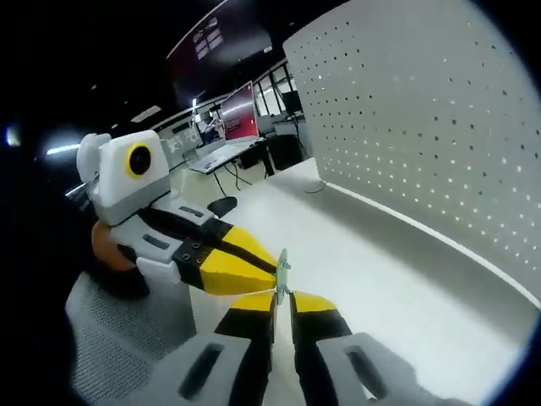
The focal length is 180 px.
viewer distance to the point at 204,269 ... 96 millimetres
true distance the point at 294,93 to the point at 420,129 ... 2755 millimetres
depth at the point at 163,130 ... 4334 millimetres
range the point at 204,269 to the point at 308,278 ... 176 millimetres
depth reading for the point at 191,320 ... 211 millimetres
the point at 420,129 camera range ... 164 millimetres
